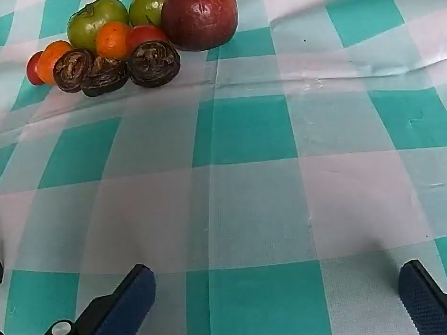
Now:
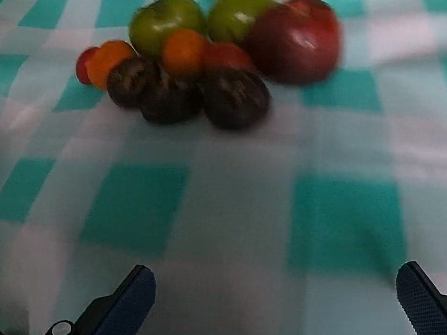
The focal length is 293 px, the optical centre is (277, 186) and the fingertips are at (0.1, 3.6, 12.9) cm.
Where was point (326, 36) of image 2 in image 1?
[221, 4]
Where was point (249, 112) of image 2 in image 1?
[161, 68]
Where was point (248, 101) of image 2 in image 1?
[160, 61]
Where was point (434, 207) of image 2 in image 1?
[320, 109]
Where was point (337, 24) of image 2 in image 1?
out of view
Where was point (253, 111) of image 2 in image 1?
[164, 67]
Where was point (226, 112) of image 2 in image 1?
[144, 72]
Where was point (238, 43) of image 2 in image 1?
[153, 24]
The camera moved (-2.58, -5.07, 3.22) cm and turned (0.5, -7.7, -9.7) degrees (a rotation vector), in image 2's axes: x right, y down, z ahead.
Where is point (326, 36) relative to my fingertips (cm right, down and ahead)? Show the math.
Match in image 1: (221, 4)
Lens distortion: too large to triangulate
Estimated depth ≈ 16.6 cm
Right of the camera ≈ 3.1 cm
Down from the camera ≈ -9.5 cm
Offset = (right, down, depth) − fingertips = (3.1, -9.5, 16.6) − (0.1, 3.6, 12.9) = (3.0, -13.1, 3.7) cm
Between the fingers? no
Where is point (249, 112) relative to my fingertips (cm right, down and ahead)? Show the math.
Match in image 1: (161, 68)
Lens distortion: too large to triangulate
Estimated depth ≈ 16.4 cm
Right of the camera ≈ -1.6 cm
Down from the camera ≈ -4.3 cm
Offset = (right, down, depth) − fingertips = (-1.6, -4.3, 16.4) − (0.1, 3.6, 12.9) = (-1.7, -7.9, 3.5) cm
Between the fingers? no
